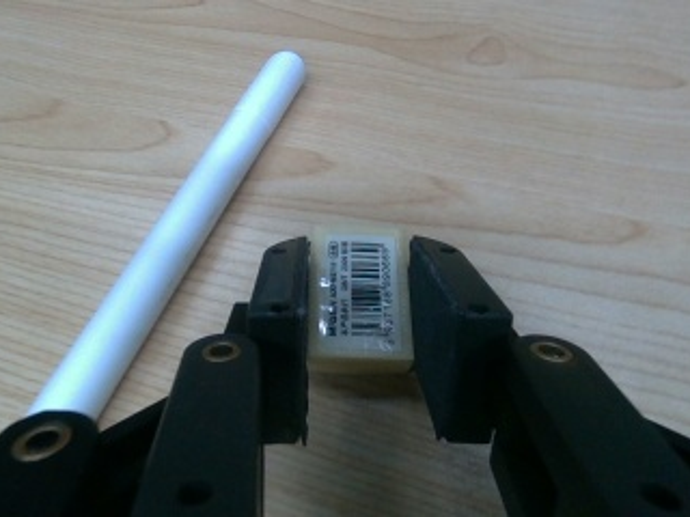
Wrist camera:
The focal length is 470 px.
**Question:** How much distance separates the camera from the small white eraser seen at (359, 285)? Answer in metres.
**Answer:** approximately 0.092 metres

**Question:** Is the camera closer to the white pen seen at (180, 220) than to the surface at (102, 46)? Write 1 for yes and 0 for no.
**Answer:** 1

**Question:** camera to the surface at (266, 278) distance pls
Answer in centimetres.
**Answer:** approximately 8.2 centimetres

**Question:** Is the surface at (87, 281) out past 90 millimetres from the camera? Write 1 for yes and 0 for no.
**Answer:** 1

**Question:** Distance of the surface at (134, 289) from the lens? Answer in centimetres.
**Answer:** approximately 10.5 centimetres

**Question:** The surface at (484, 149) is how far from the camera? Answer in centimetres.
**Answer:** approximately 13.8 centimetres

